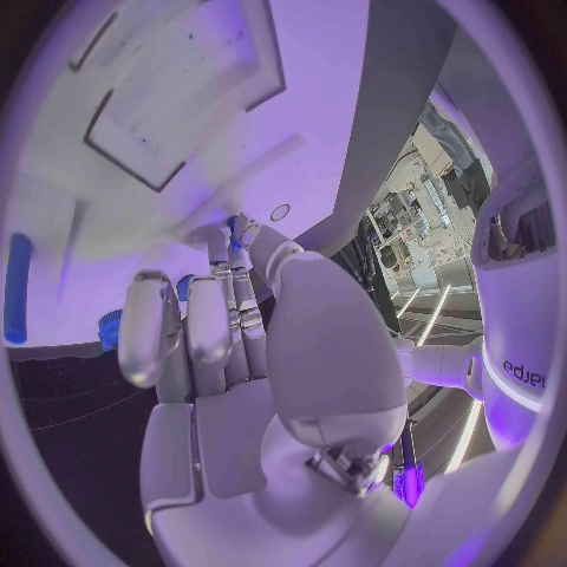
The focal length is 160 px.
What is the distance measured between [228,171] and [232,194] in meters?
0.018

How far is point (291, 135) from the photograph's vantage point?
88 mm

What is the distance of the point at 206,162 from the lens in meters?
0.074

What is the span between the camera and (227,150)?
0.248 feet

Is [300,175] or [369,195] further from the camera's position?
[369,195]

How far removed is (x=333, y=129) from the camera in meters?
0.097

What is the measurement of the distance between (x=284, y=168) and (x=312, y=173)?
1.45 inches

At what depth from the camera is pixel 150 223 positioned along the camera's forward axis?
0.274 ft

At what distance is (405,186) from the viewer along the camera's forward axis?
6.563ft

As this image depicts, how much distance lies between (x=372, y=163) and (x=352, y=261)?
1.794 feet

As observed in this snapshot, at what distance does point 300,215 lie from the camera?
19.6cm

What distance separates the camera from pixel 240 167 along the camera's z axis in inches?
3.55

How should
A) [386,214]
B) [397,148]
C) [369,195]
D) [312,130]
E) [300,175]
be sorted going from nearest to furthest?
[312,130], [300,175], [397,148], [369,195], [386,214]

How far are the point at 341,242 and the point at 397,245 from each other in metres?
3.517

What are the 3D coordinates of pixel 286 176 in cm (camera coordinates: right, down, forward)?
(0.7, -7.0, 12.1)

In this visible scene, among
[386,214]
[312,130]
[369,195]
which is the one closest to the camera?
[312,130]

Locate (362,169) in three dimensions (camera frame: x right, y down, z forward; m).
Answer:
(0.110, -0.119, 0.172)

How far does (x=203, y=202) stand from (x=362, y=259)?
0.729 meters

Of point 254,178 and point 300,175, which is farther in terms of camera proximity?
point 300,175

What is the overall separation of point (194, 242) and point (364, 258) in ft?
2.323

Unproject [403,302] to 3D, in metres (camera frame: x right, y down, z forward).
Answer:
(3.434, 0.437, 3.575)

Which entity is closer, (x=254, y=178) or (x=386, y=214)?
(x=254, y=178)

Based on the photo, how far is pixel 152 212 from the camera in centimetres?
7.8
